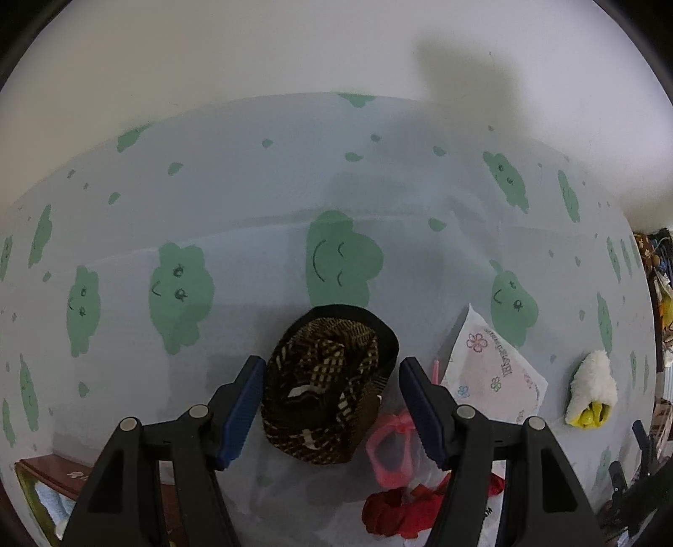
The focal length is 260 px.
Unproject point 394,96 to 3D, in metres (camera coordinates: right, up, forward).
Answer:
(0.056, 0.174, 0.180)

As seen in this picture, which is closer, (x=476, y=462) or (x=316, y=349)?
(x=476, y=462)

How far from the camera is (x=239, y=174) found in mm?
148

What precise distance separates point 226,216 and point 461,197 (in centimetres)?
16.0

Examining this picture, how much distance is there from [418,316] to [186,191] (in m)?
0.164

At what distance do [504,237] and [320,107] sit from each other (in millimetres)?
174

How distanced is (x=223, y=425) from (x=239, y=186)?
135 mm

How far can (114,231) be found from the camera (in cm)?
13.1

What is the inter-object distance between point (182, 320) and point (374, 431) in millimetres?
118

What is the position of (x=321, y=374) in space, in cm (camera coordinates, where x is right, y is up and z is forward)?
(-0.4, -3.5, 10.4)

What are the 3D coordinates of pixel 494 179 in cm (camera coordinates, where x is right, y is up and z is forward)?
(13.8, 9.5, 17.4)

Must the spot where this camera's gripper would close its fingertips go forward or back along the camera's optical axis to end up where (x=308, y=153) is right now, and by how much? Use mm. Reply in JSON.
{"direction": "forward", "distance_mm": 26}

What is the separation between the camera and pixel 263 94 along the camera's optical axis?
0.166 meters

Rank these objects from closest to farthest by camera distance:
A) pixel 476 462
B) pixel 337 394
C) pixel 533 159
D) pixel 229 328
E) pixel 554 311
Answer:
pixel 476 462 → pixel 337 394 → pixel 229 328 → pixel 554 311 → pixel 533 159

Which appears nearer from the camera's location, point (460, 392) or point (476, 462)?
point (476, 462)

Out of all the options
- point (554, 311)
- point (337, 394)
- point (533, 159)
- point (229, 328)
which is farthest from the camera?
point (533, 159)

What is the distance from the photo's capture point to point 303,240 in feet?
0.464

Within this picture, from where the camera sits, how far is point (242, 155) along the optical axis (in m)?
0.152

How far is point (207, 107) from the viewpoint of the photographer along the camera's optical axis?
0.161 meters

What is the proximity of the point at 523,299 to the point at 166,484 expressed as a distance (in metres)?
0.261

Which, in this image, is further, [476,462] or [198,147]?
[198,147]

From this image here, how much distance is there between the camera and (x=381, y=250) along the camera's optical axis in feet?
0.475

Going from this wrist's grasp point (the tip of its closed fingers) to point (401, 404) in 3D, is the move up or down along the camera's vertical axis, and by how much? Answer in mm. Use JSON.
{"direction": "down", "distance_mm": 25}

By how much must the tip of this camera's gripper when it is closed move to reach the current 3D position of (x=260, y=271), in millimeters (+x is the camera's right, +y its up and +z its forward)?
(-38, 45, 4)

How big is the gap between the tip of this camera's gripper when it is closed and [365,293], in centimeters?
3.9

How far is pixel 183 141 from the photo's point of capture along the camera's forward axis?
0.151 m

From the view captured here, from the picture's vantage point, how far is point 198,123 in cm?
15.6
